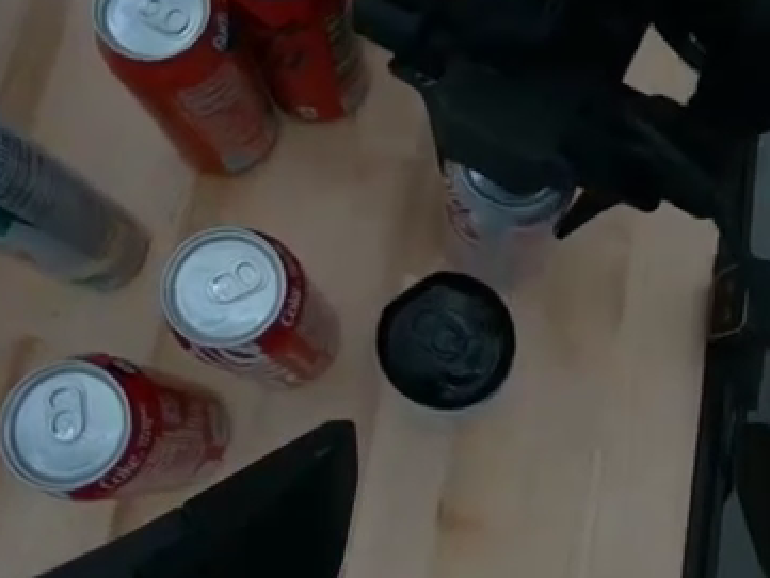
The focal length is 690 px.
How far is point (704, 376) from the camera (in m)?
0.433
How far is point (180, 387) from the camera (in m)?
0.345
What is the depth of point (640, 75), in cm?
46.7
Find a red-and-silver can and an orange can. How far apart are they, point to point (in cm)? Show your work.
Red-and-silver can: at (111, 429), depth: about 28.7 cm
Orange can: at (165, 30), depth: about 32.2 cm
Offset across the image: about 18.3 cm
Depth offset = 32.2 - 28.7 = 3.5 cm
Total distance = sqrt(offset across the image^2 + depth offset^2) = sqrt(18.3^2 + 3.5^2) = 18.6 cm
